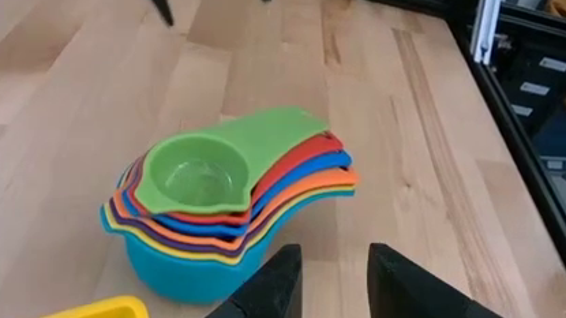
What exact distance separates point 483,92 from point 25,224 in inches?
18.85

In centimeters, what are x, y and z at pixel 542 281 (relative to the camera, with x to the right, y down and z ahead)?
(19.0, 9.0, 31.3)

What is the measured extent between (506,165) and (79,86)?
38.1cm

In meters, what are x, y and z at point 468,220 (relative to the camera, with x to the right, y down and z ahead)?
(0.147, 0.049, 0.344)

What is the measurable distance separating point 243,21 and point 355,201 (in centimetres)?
26.3

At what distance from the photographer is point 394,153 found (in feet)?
1.265

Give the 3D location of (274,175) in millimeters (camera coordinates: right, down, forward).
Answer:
(-4, 9, 233)

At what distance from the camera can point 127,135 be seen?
0.329 m

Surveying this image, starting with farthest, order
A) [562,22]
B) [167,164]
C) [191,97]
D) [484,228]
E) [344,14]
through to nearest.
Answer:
[562,22] > [344,14] > [191,97] > [484,228] > [167,164]

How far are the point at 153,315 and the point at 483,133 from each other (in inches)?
14.19

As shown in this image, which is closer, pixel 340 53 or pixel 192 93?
pixel 192 93

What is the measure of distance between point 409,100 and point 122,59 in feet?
0.915

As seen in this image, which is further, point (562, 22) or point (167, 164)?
point (562, 22)

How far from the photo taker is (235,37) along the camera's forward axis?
0.466m

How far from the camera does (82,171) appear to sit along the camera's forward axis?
0.971 ft

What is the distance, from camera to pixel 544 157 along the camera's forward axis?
1054 mm

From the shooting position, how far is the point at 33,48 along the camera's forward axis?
379 mm

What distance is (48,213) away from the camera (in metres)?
0.266

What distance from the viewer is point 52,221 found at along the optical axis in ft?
0.863

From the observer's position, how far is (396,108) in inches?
17.24

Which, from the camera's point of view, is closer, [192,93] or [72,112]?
[72,112]

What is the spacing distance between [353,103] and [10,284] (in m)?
0.314

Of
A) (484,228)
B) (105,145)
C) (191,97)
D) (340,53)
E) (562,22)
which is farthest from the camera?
(562,22)
